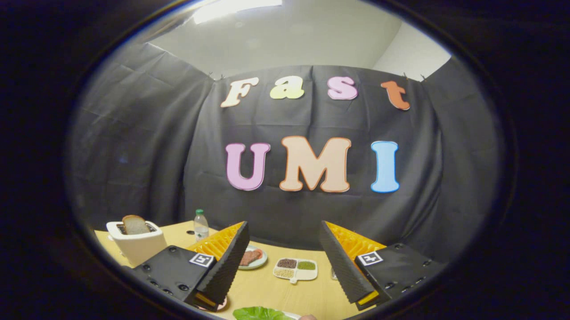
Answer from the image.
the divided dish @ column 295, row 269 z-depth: 41.8cm
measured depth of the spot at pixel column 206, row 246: 7.9cm
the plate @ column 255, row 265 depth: 41.3cm
